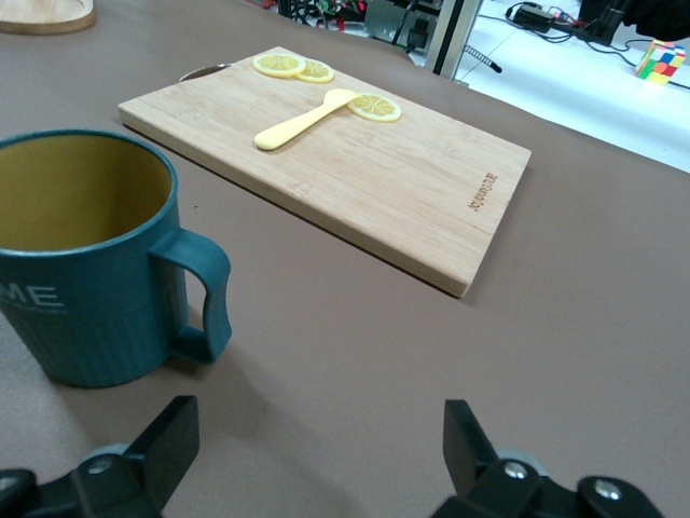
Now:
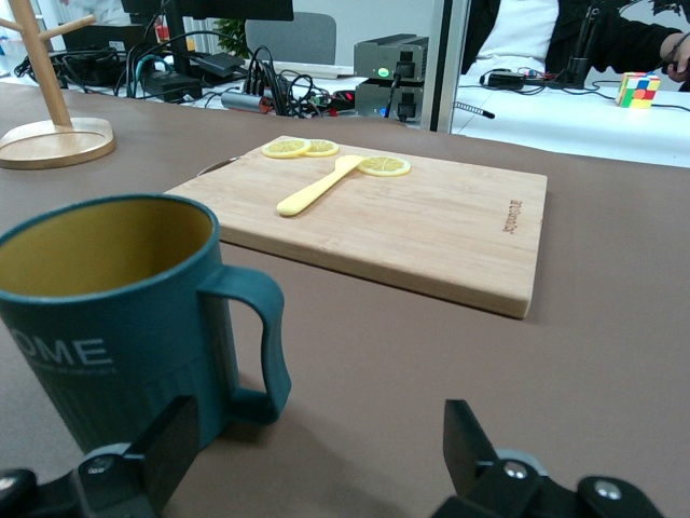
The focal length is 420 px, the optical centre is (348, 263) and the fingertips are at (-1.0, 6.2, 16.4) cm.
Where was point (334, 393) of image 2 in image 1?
[272, 341]
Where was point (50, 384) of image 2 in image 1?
[7, 313]
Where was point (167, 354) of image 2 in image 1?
[116, 303]
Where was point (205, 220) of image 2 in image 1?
[165, 175]
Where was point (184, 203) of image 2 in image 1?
[147, 150]
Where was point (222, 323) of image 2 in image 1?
[173, 275]
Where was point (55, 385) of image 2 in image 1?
[11, 314]
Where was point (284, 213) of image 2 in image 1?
[261, 146]
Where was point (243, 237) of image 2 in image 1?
[215, 164]
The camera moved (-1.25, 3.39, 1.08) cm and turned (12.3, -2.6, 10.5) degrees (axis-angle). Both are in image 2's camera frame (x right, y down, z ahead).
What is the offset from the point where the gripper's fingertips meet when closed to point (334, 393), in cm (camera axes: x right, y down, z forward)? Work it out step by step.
In image 1: (272, 341)
Lens distortion: small
Corrected for the turn = (272, 341) rotated by (-12.3, 2.6, -10.5) degrees = (312, 450)
Parallax in y = 450 − 393 = 57 px
Pixels from centre = 450 − 263 = 187 px
Depth = (focal length × move down − pixels from centre × move ahead) ÷ parallax = (420 × 3.39 − 187 × 1.08) ÷ 57 = (1423.8 − 201.96) ÷ 57 = 1221.84 ÷ 57 = 21.4 cm
Right of the camera = (x − centre x) × depth ÷ focal length = (334 − 348) × 21.4 ÷ 420 = -0.7 cm
Down from the camera = (y − centre y) × depth ÷ focal length = (393 − 263) × 21.4 ÷ 420 = 6.6 cm
Offset = (right, down, depth) − fingertips = (-0.7, 6.6, 21.4) − (-1.0, 6.2, 16.4) = (0.3, 0.4, 5.0) cm
Would the fingertips close on that exact spot? no
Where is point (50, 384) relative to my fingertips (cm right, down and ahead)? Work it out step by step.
In image 1: (7, 313)
Lens distortion: small
Corrected for the turn = (7, 313) rotated by (-12.3, 2.6, -10.5) degrees = (40, 467)
Parallax in y = 467 − 384 = 83 px
Pixels from centre = 467 − 263 = 204 px
Depth = (focal length × move down − pixels from centre × move ahead) ÷ parallax = (420 × 3.39 − 204 × 1.08) ÷ 83 = (1423.8 − 220.32) ÷ 83 = 1203.48 ÷ 83 = 14.5 cm
Right of the camera = (x − centre x) × depth ÷ focal length = (50 − 348) × 14.5 ÷ 420 = -10.3 cm
Down from the camera = (y − centre y) × depth ÷ focal length = (384 − 263) × 14.5 ÷ 420 = 4.2 cm
Offset = (right, down, depth) − fingertips = (-10.3, 4.2, 14.5) − (-1.0, 6.2, 16.4) = (-9.3, -2.0, -1.9) cm
Would the fingertips close on that exact spot? no
